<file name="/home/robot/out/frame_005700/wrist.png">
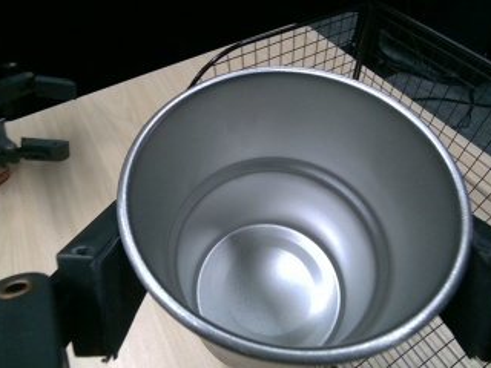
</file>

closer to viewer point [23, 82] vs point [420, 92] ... Point [23, 82]
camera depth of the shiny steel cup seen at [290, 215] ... 12.3 centimeters
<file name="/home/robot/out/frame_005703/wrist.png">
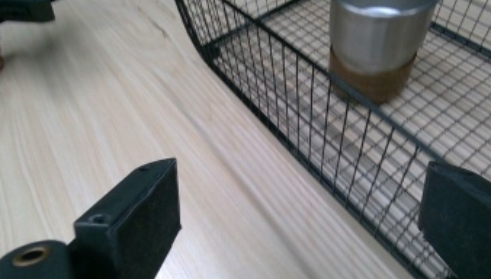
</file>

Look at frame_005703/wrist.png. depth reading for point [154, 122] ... 29.9 centimeters
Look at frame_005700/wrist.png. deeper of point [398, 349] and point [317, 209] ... Point [398, 349]
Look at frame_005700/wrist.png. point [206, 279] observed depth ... 11.7 centimeters
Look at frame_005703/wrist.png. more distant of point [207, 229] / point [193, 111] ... Point [193, 111]
